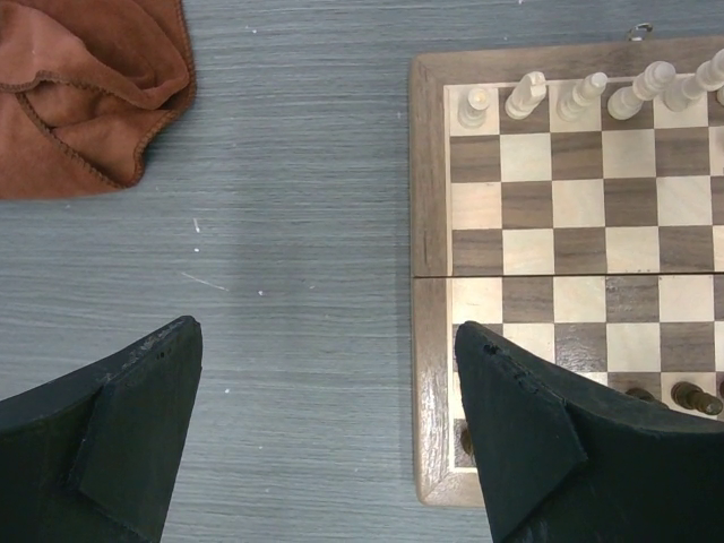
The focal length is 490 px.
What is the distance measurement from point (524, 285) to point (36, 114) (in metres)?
0.335

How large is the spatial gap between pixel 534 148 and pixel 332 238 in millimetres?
141

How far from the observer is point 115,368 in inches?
3.83

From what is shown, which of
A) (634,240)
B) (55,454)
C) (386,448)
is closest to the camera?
(55,454)

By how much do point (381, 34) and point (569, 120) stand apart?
0.139 m

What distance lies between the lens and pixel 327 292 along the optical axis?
33.8 centimetres

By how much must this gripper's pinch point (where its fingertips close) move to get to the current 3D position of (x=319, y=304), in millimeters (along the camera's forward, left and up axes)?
(189, 19, -4)

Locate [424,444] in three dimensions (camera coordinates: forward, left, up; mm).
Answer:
(307, -39, -108)

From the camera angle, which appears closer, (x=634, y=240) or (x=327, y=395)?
(x=634, y=240)

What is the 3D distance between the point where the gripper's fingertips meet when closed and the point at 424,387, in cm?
17.5

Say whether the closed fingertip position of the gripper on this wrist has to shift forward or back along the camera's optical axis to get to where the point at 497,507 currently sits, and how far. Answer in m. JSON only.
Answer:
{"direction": "back", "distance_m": 0.037}

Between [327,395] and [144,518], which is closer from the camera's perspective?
[144,518]

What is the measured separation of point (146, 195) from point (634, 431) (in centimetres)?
35.1

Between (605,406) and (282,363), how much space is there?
277 mm

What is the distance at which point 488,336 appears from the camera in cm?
12.5

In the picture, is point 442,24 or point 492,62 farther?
point 442,24

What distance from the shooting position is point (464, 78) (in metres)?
0.312

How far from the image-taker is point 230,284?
342mm

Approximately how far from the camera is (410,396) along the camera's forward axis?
33.3cm

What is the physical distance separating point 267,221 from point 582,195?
204 millimetres

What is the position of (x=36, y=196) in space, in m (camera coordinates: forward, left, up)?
(0.334, 0.232, 0.054)

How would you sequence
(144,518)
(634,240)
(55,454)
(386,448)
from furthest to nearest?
1. (386,448)
2. (634,240)
3. (144,518)
4. (55,454)

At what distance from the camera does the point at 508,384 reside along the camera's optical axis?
0.342 feet

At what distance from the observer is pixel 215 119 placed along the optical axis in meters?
0.346

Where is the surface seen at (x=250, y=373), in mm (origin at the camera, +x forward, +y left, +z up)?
(339, 78, -72)

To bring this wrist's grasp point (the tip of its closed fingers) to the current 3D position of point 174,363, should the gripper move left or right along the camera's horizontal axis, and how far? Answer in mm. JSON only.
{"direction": "left", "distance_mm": 37}

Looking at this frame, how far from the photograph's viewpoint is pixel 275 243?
1.118 ft
